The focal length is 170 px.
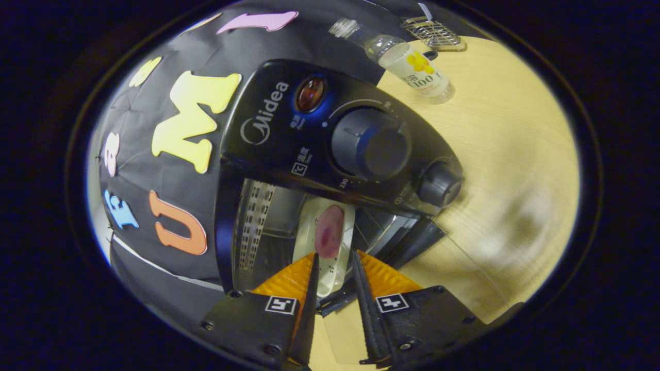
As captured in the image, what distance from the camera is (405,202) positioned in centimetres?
10.4

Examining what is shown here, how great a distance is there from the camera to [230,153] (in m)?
0.06

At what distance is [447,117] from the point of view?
15.8cm

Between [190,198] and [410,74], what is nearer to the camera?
[410,74]

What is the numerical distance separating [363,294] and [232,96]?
537 millimetres

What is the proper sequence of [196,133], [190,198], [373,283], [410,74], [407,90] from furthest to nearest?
[190,198] > [196,133] > [407,90] > [410,74] > [373,283]

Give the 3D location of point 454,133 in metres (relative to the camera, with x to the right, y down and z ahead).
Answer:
(0.150, -0.079, 0.147)

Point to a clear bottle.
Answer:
[408, 59]

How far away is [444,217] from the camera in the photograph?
14.2 cm

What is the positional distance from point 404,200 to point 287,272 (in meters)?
0.10

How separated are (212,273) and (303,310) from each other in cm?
90.2

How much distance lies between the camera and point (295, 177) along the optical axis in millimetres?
72

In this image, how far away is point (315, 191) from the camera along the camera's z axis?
3.10 inches

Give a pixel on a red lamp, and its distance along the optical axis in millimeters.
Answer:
(309,94), 55 millimeters

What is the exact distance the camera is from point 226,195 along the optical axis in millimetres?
70

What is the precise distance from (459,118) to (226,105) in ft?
1.73

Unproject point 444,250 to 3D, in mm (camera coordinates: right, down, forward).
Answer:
(115, 70, 128)

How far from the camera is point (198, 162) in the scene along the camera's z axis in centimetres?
38.0

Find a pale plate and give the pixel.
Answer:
[329,280]

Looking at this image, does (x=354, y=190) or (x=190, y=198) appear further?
(x=190, y=198)

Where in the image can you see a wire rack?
(430, 31)
